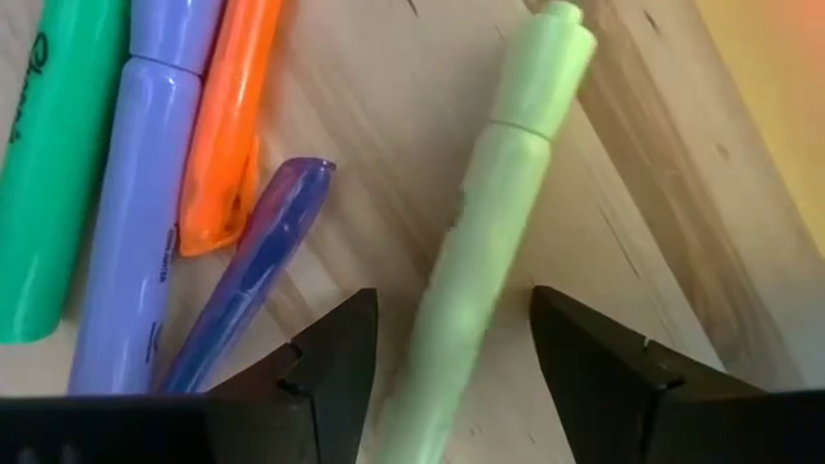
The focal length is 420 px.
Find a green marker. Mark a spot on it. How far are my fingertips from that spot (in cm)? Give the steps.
Where the fingertips would meet: pixel (454, 305), depth ≈ 10.9 cm
Green marker: pixel (554, 44), depth ≈ 8.8 cm
Forward = object depth - fingertip depth = 8.8 - 10.9 = -2.1 cm
Right of the fingertips ≈ 1.9 cm
Down from the fingertips ≈ -5.9 cm
Total distance = sqrt(forward^2 + right^2 + down^2) = sqrt((-2.1)^2 + 1.9^2 + (-5.9)^2) = 6.5 cm
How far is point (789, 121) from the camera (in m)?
0.10
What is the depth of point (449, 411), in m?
0.10
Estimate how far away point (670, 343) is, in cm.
10.8
